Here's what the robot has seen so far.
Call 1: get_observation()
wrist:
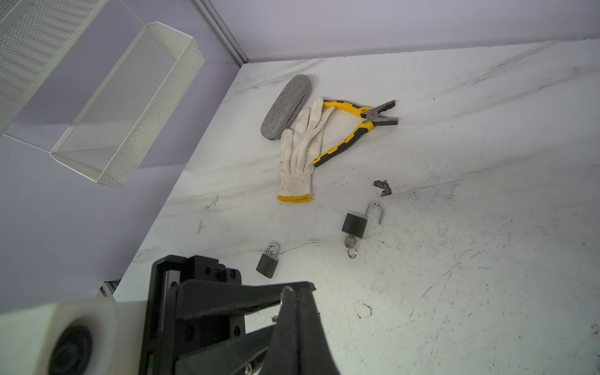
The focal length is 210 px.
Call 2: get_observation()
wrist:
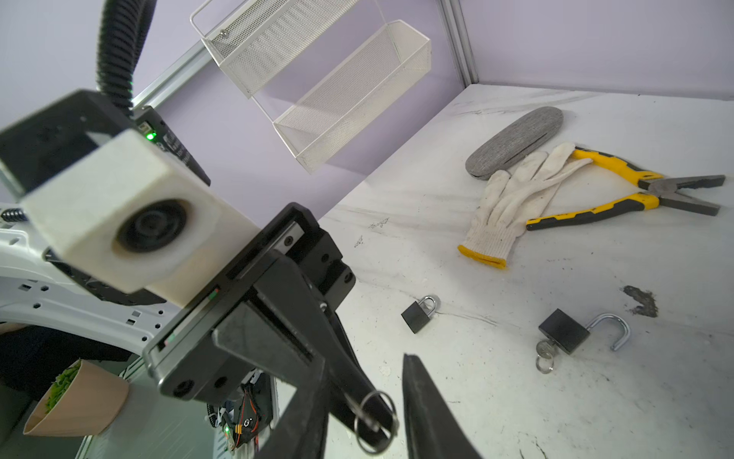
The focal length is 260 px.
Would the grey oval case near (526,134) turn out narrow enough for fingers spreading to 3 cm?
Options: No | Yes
No
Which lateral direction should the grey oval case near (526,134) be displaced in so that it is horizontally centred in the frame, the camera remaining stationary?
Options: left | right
left
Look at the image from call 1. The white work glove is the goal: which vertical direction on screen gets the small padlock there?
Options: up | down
up
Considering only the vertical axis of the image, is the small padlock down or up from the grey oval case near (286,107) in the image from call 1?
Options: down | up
down
